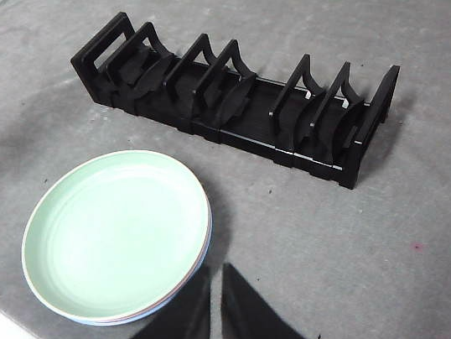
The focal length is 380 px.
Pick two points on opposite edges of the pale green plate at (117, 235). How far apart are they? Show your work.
Actual span ≈ 19.7 cm
Opposite edges: (47, 306), (186, 167)
Span in pixels = sqrt((186 - 47)^2 + (306 - 167)^2) = 197 px
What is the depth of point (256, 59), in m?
0.572
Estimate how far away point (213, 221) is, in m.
0.430
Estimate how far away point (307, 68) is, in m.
0.462
